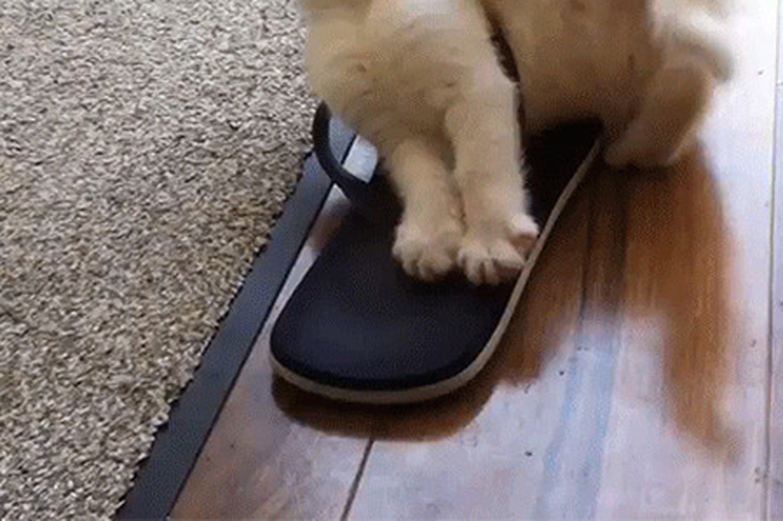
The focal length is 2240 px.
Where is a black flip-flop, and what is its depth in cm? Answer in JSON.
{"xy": [400, 311], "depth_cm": 96.6}
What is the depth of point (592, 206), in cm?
104.4
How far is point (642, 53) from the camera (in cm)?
102.6
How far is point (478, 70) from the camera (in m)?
1.000
